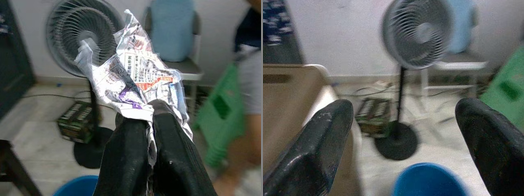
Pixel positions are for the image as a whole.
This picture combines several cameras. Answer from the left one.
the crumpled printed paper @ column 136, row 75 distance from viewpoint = 10 centimeters
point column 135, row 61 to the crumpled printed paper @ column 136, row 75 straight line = 1 centimeter
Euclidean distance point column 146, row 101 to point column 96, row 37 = 49 centimeters
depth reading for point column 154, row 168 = 6 centimeters
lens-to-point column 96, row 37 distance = 53 centimeters
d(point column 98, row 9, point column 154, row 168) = 54 centimeters
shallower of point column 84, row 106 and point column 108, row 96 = point column 108, row 96
